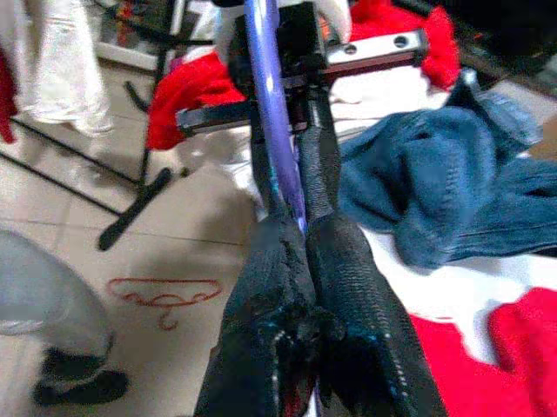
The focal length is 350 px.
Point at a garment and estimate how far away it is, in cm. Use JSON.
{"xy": [436, 178], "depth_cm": 35.0}
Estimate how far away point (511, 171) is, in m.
0.439
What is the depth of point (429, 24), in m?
0.509
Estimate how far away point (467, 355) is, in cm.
32.5
